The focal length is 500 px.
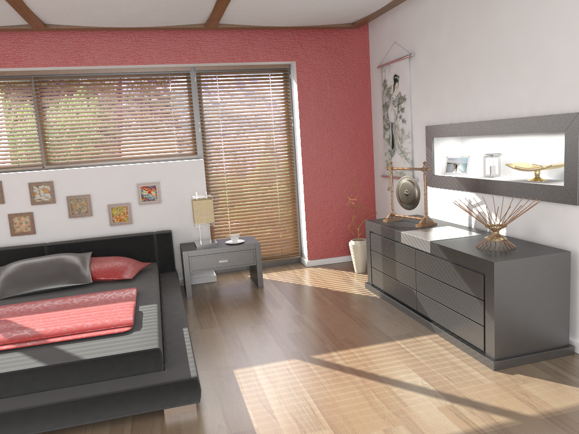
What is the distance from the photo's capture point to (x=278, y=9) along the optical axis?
12.7 feet

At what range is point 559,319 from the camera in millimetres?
2847

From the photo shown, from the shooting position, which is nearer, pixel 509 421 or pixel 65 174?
pixel 509 421

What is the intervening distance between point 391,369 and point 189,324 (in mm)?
1629

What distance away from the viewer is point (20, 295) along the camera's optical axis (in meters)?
3.69

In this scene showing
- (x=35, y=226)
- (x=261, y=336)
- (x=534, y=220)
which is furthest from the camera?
(x=35, y=226)

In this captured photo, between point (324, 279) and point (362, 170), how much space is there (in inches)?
51.1

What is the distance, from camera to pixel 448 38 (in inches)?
151

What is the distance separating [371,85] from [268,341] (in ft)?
9.95

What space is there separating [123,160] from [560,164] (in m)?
3.75

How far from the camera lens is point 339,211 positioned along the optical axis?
531 centimetres

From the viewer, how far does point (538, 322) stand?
2811 mm

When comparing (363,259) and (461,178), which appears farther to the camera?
(363,259)

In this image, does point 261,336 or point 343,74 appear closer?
point 261,336

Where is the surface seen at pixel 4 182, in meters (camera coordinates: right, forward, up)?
(-2.47, 4.36, 0.30)

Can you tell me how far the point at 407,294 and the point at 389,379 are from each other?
41.5 inches

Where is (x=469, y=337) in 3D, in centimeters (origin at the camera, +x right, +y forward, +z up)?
(107, 298, -71)

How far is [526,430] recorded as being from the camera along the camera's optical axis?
2.19m

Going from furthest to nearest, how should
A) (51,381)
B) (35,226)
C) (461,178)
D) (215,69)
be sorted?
(215,69) → (35,226) → (461,178) → (51,381)

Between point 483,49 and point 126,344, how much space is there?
2966 mm

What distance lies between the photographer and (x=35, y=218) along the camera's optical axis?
4.46 metres

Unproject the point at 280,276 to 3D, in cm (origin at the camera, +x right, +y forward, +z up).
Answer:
(-9, 497, -59)

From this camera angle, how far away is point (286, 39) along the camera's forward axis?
194 inches
